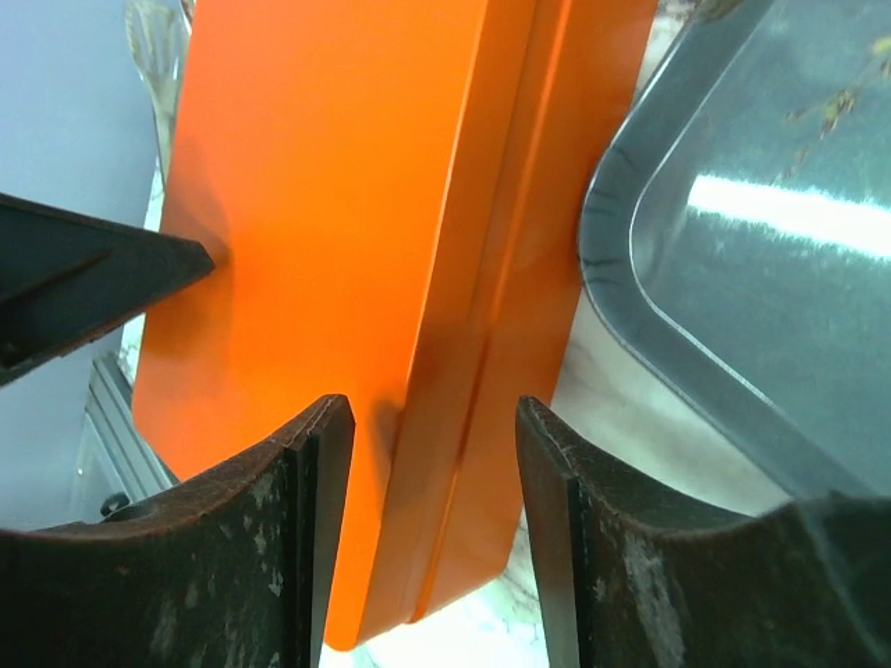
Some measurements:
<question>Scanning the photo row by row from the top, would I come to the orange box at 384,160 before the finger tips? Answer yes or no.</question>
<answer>Yes</answer>
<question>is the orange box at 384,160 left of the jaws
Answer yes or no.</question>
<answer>Yes</answer>
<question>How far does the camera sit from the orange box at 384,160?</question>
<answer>Roughly 15.5 cm</answer>
